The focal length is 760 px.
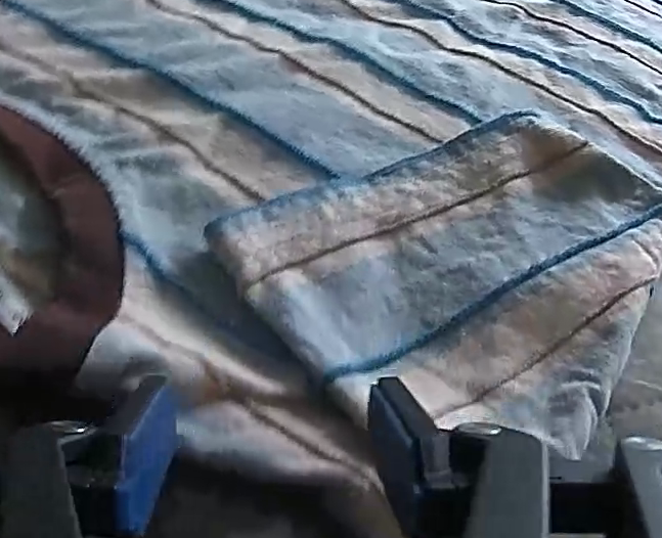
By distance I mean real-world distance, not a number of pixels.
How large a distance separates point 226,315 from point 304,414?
0.123 ft

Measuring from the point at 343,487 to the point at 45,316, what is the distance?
0.090 meters

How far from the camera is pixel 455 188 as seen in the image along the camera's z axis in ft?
0.823

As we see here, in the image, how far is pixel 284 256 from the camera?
0.727 feet

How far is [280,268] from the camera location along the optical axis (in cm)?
21.9

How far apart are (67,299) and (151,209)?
0.140 ft

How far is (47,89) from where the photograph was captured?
0.841ft

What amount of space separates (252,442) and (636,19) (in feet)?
1.050

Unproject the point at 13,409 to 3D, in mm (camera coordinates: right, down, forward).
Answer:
(-81, 38, 184)

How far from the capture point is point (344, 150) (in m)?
0.261

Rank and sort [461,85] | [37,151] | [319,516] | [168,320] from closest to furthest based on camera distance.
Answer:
[319,516] → [168,320] → [37,151] → [461,85]

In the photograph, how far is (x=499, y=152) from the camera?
0.850 ft

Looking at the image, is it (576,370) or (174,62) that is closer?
(576,370)

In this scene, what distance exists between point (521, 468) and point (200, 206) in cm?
16.6

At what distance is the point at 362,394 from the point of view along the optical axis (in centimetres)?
19.3

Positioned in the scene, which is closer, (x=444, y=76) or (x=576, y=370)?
(x=576, y=370)

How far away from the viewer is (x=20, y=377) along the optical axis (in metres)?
0.187

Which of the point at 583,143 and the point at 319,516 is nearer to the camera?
the point at 319,516

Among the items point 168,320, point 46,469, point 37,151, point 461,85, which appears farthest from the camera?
point 461,85

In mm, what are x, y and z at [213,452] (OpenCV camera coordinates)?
(-28, 44, 178)

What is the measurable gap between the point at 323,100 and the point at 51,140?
100 mm

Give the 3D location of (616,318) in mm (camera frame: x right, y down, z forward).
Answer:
(86, 16, 218)

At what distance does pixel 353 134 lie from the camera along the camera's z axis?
26.8cm
